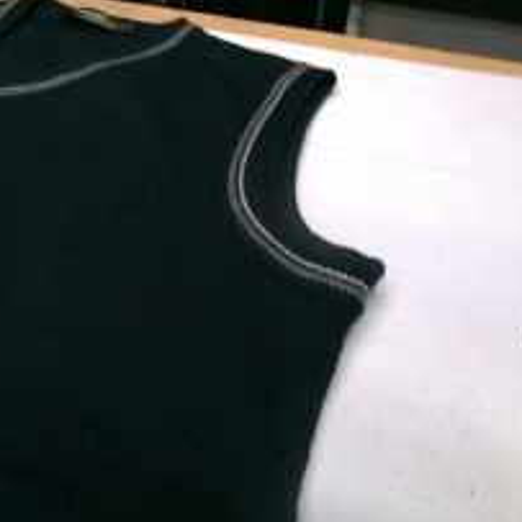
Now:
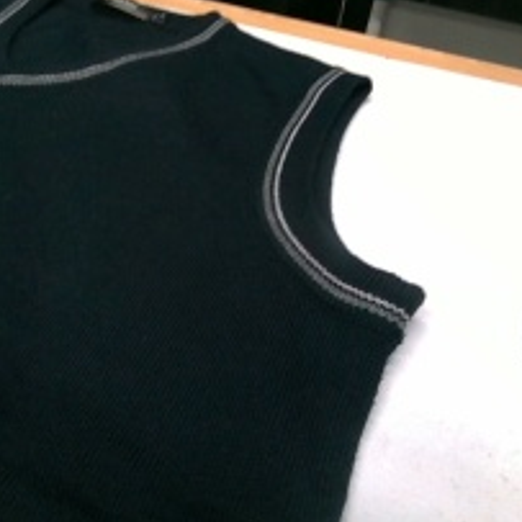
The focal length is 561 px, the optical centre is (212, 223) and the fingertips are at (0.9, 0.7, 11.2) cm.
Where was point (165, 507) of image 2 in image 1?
[129, 477]
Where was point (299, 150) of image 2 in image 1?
[264, 141]
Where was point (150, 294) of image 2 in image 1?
[117, 282]
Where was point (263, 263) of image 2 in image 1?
[227, 247]
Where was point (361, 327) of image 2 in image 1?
[321, 300]
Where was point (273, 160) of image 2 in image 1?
[239, 152]
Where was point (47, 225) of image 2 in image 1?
[17, 224]
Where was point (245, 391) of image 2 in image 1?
[208, 366]
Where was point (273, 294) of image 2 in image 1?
[236, 275]
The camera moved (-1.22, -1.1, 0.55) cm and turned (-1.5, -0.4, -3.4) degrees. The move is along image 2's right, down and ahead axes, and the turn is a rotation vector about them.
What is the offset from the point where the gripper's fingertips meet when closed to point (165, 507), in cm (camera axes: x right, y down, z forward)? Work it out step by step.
In image 1: (129, 477)
Lens distortion: small
With the camera's turn undone = (129, 477) rotated by (1.5, 0.4, 3.4) degrees = (120, 454)
Parallax in y = 454 - 507 = -53 px
Pixels from centre = 454 - 223 = 231 px
Depth = (focal length * move down - pixels from centre * move ahead) / parallax = (561 * (-1.1) - 231 * 0.55) / (-53) = (-617.1 - 127.05) / (-53) = -744.15 / (-53) = 14.0 cm
Right of the camera = (x - centre x) * depth / focal length = (165 - 212) * 14.0 / 561 = -1.2 cm
Down from the camera = (y - centre y) * depth / focal length = (507 - 223) * 14.0 / 561 = 7.1 cm
From the fingertips = (right, down, depth) - fingertips = (-1.2, 7.1, 14.0) - (0.9, 0.7, 11.2) = (-2.1, 6.4, 2.8) cm
Would the fingertips close on that exact spot? no
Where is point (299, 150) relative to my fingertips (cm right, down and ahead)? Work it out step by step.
In image 1: (264, 141)
Lens distortion: small
With the camera's turn undone = (264, 141) rotated by (1.5, 0.4, 3.4) degrees = (273, 129)
Parallax in x = 273 - 299 = -26 px
Pixels from centre = 273 - 212 = 61 px
Depth = (focal length * move right - pixels from centre * move ahead) / parallax = (561 * (-1.22) - 61 * 0.55) / (-26) = (-684.42 - 33.55) / (-26) = -717.97 / (-26) = 27.6 cm
Right of the camera = (x - centre x) * depth / focal length = (299 - 212) * 27.6 / 561 = 4.3 cm
Down from the camera = (y - centre y) * depth / focal length = (150 - 223) * 27.6 / 561 = -3.6 cm
From the fingertips = (right, down, depth) - fingertips = (4.3, -3.6, 27.6) - (0.9, 0.7, 11.2) = (3.4, -4.3, 16.4) cm
Would the fingertips close on that exact spot? no
